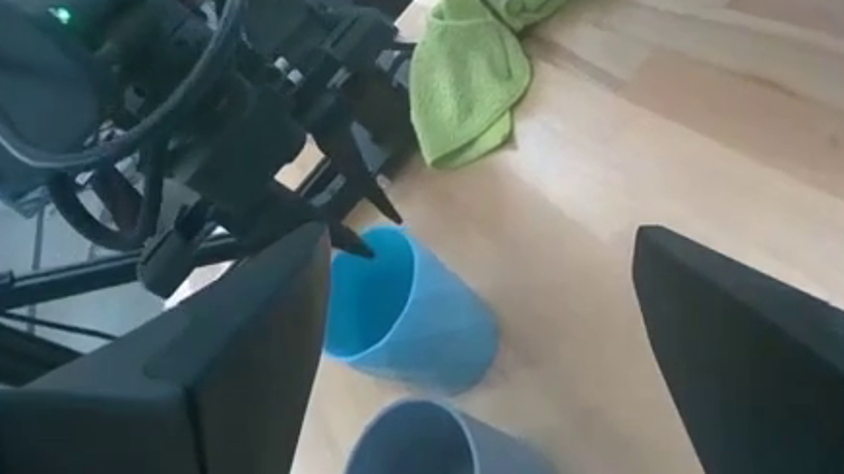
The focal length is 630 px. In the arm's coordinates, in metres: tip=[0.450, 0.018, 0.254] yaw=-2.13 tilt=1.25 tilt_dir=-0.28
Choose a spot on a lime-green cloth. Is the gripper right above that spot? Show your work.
Lime-green cloth: pixel (471, 64)
Going straight down, the gripper lands: below the picture
Error right in the picture ≈ -0.144 m
Error up in the picture ≈ 0.373 m
Picture right, in the arm's axes = (cos(yaw), sin(yaw)) = (cos(-2.13), sin(-2.13)) = (-0.531, -0.848)
Picture up, in the arm's axes = (-sin(yaw), cos(yaw)) = (0.848, -0.531)
Move = error right * picture right + error up * picture up = -0.144 * (-0.531, -0.848) + 0.373 * (0.848, -0.531) = (0.393, -0.076) m
Goal = tip + move = (0.450, 0.018) + (0.393, -0.076) = (0.843, -0.058) m
Distance to move = sqrt(0.393^2 + (-0.076)^2) = 0.400 m
Lined up (within 0.02 m)? 0.400 >= 0.02, so no
